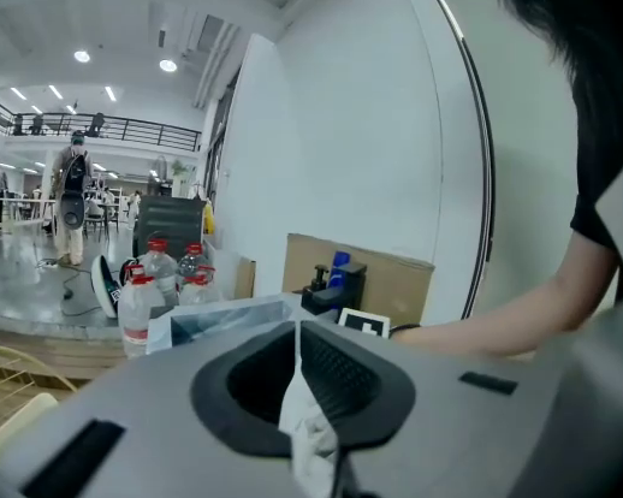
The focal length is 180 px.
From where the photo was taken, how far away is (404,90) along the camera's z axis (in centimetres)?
39.1

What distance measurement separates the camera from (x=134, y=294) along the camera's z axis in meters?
0.63

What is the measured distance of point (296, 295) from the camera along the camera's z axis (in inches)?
24.84

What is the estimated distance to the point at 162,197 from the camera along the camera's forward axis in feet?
3.35

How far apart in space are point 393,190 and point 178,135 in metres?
7.20

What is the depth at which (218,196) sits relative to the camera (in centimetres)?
202.8

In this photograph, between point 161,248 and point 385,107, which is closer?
point 385,107

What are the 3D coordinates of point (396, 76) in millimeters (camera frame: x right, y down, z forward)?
(280, -530, 399)

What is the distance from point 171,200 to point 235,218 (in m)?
0.54

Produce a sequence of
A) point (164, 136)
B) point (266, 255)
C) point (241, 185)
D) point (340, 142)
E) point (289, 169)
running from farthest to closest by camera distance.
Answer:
point (164, 136)
point (241, 185)
point (266, 255)
point (289, 169)
point (340, 142)

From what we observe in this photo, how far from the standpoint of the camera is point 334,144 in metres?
0.62

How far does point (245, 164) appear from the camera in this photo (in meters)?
1.33

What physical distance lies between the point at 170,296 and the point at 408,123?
151.0 cm

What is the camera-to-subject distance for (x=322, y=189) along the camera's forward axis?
671mm

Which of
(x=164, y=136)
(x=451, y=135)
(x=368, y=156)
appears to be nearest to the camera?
(x=451, y=135)

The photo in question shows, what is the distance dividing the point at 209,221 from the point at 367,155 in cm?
207.6

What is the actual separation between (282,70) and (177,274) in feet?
5.32

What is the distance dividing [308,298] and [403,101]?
0.64 metres

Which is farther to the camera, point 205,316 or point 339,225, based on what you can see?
point 339,225

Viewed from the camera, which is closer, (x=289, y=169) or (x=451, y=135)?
(x=451, y=135)

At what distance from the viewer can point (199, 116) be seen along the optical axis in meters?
4.64

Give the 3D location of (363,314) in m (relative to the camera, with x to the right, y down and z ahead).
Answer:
(0.072, 0.090, 0.241)

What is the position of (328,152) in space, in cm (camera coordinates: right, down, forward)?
(7.2, -37.3, 64.4)
